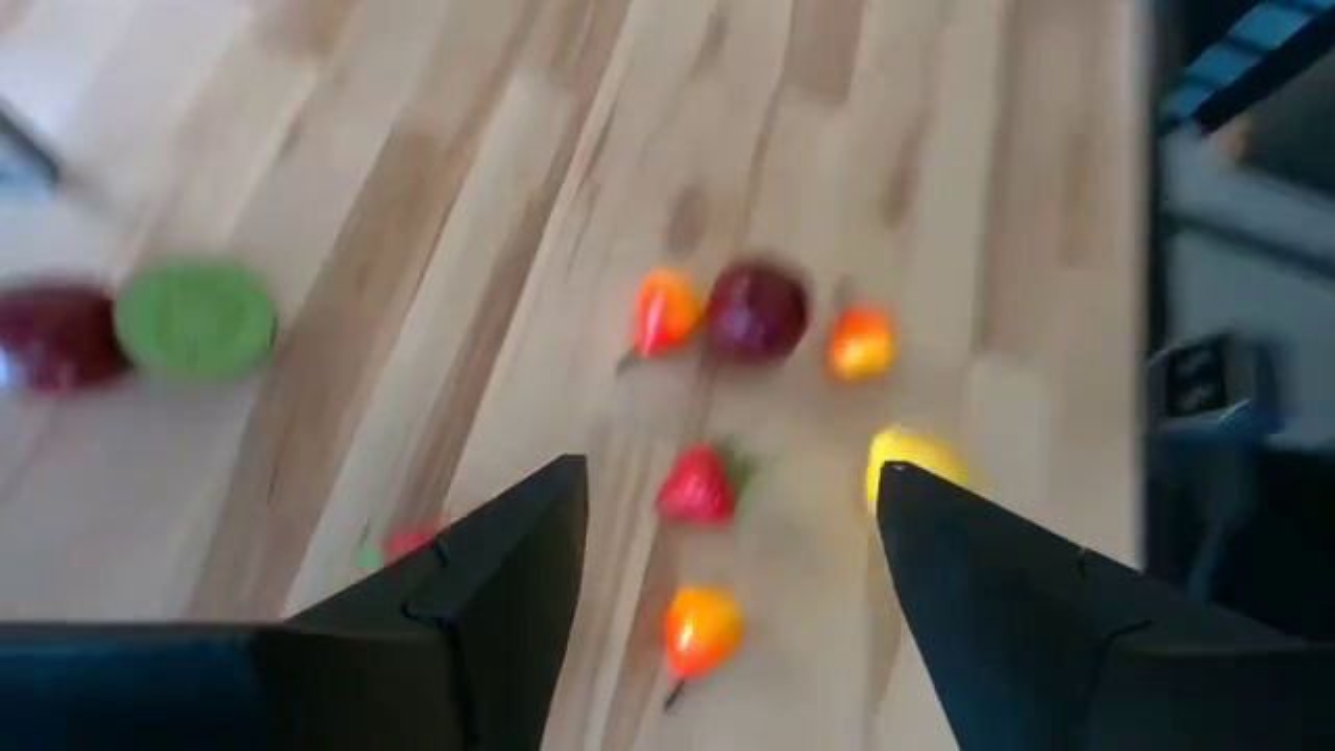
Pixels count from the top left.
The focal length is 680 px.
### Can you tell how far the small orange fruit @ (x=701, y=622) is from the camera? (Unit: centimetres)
Roughly 25.5 cm from the viewpoint.

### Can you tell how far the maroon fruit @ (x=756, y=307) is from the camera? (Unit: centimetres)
Roughly 28.5 cm from the viewpoint.

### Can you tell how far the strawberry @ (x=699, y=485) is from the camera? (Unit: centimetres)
Roughly 26.9 cm from the viewpoint.

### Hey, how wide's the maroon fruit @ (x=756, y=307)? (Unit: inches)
1.7 in, roughly.

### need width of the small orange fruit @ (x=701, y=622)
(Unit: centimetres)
Close to 3.0 cm.

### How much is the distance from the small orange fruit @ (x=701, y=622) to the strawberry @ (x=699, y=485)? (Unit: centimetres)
Straight line: 5.2 cm.

